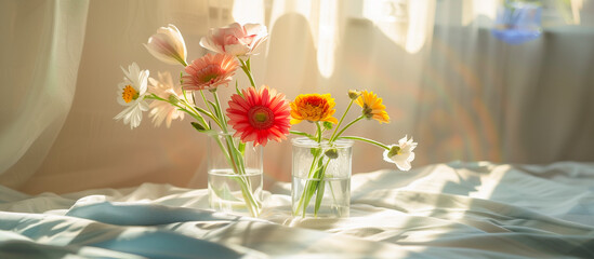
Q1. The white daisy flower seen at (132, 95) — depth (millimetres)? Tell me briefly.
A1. The camera is separated from the white daisy flower seen at (132, 95) by 1241 mm.

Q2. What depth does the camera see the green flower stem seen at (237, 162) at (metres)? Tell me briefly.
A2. The green flower stem seen at (237, 162) sits 1.315 m from the camera.

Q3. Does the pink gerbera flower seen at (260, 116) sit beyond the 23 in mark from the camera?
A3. Yes

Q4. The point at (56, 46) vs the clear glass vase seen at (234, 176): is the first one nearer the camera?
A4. No

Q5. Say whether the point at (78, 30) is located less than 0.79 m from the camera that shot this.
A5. No

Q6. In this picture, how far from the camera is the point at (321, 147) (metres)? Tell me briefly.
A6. The camera sees the point at (321, 147) at a depth of 1.287 m.

